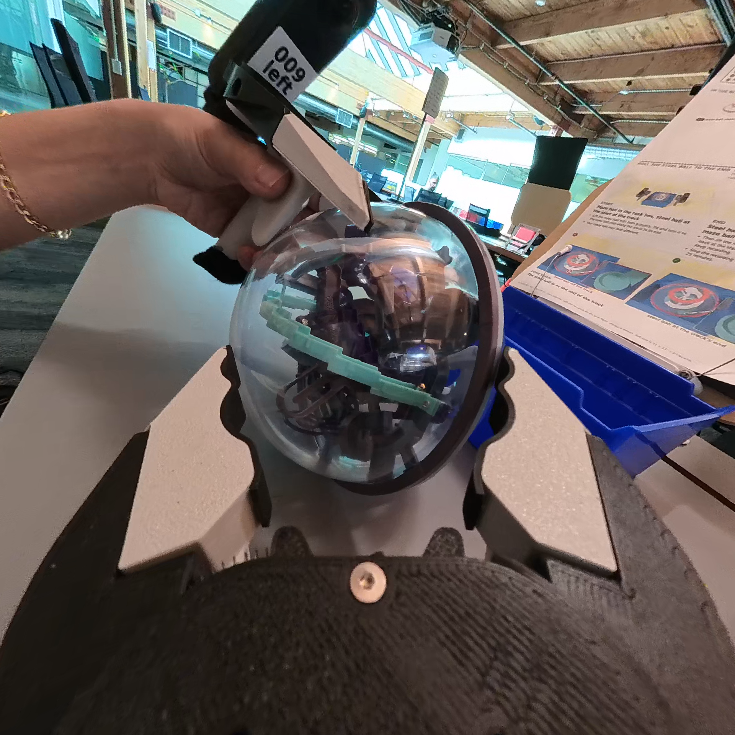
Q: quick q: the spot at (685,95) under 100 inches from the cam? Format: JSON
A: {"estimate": false}
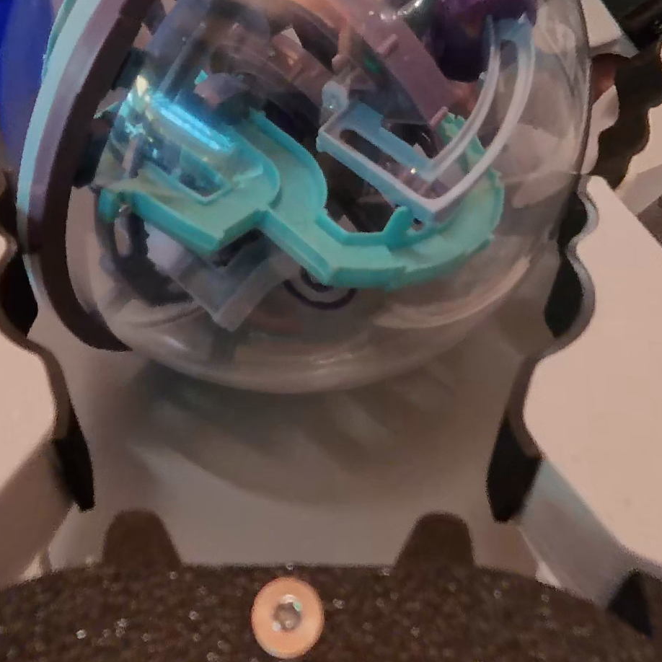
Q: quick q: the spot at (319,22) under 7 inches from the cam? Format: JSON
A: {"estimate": true}
